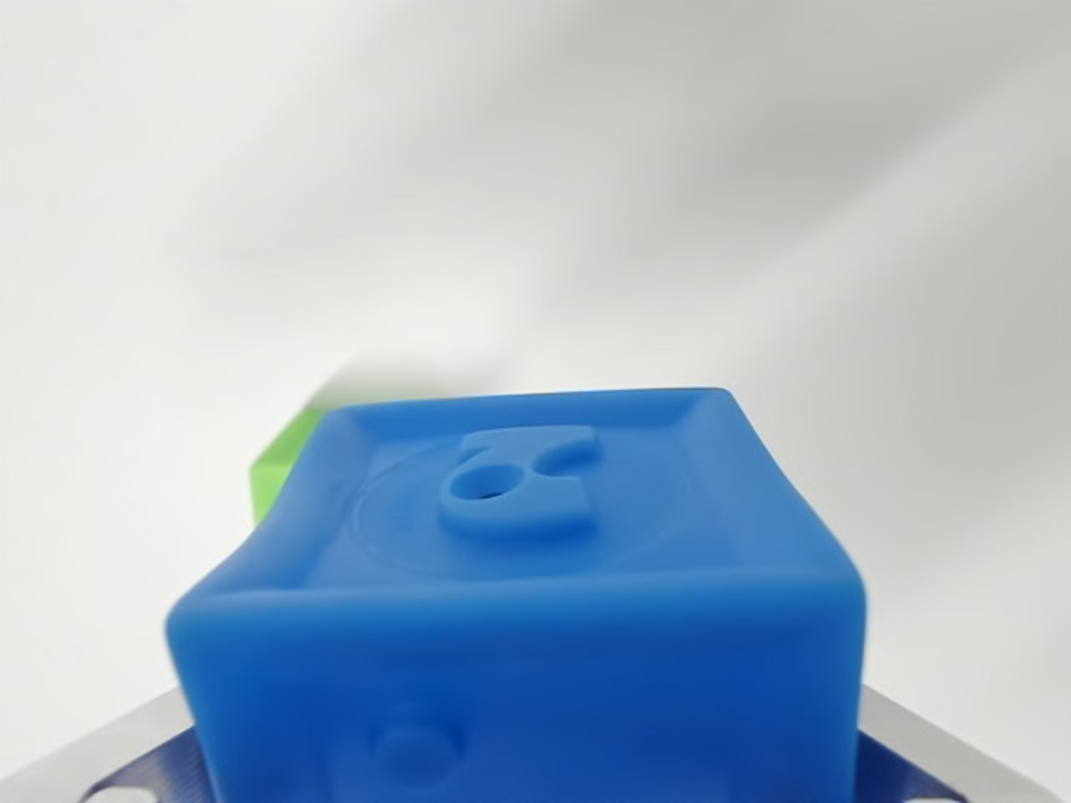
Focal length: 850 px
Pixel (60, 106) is 0.000 metres above the work surface.
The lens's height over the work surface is 0.279 metres.
